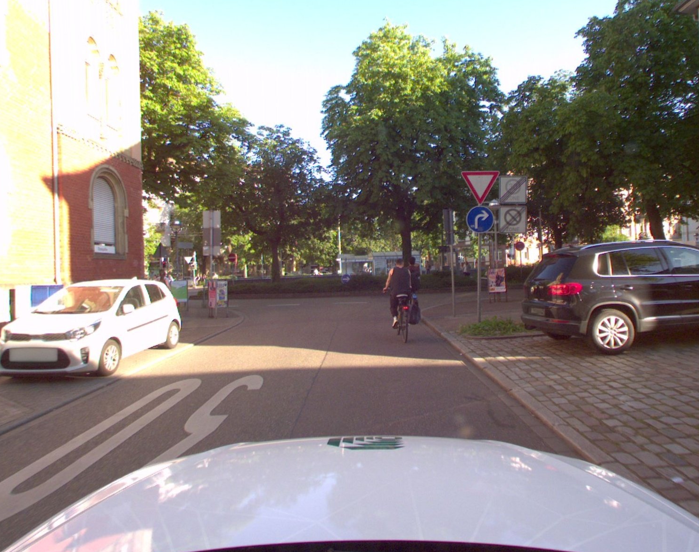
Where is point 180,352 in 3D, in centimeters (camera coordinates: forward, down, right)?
(944, 152, -344)

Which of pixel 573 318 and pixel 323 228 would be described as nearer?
pixel 573 318

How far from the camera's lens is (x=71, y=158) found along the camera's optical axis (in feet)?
40.2

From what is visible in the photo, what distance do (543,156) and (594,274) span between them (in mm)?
12348

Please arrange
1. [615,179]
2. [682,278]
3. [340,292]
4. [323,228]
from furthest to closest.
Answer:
[323,228] → [340,292] → [615,179] → [682,278]

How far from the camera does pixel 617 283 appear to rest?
674cm

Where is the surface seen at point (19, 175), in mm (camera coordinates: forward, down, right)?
(10570, -2292, -7563)

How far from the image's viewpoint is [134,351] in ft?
26.8

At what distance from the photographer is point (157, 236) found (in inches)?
2288

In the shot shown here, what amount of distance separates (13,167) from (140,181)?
558 cm

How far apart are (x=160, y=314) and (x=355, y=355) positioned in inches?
160

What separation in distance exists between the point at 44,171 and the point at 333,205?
1586 centimetres

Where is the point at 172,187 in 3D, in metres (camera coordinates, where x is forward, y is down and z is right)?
(20.38, -3.92, -7.85)

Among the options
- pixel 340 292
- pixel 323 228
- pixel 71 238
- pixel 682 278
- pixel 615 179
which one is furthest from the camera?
pixel 323 228

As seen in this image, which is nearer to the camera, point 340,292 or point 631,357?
point 631,357

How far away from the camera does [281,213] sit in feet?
97.6

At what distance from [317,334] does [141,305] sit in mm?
3797

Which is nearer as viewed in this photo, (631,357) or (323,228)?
(631,357)

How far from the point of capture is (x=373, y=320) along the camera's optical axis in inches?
523

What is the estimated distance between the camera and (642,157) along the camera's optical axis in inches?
777

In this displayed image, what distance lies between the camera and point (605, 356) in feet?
21.7

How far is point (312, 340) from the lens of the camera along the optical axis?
9.70 m

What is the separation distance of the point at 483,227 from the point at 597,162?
9.79 m
